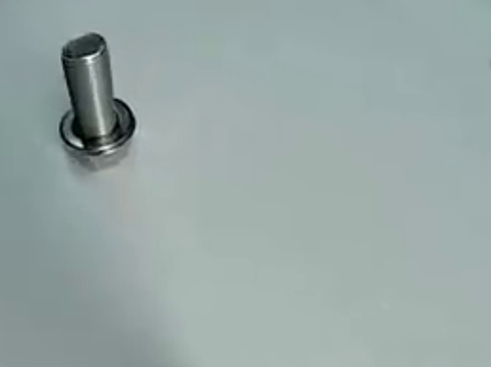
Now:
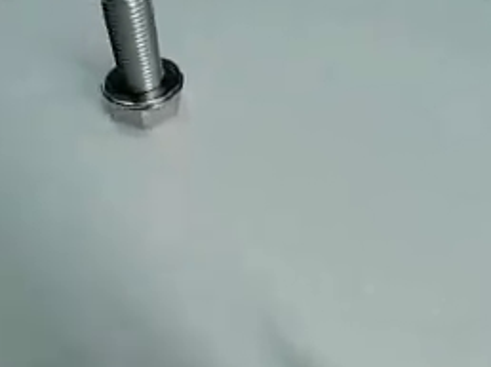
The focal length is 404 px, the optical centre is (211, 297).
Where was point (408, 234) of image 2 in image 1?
[307, 317]
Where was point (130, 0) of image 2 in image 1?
[88, 59]
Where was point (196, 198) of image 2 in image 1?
[121, 250]
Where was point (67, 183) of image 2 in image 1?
[17, 210]
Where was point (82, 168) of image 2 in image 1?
[32, 198]
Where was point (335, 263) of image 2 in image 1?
[228, 333]
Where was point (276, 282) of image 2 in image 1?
[171, 341]
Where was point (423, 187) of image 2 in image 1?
[339, 272]
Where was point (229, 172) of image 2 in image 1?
[156, 229]
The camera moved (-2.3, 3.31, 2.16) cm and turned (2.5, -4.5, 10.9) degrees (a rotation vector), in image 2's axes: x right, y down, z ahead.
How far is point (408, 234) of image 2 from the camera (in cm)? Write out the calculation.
In image 1: (307, 317)
Lens distortion: too large to triangulate
Depth ≈ 15.1 cm
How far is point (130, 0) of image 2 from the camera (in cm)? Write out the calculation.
In image 1: (88, 59)
Lens distortion: too large to triangulate
Depth ≈ 11.6 cm
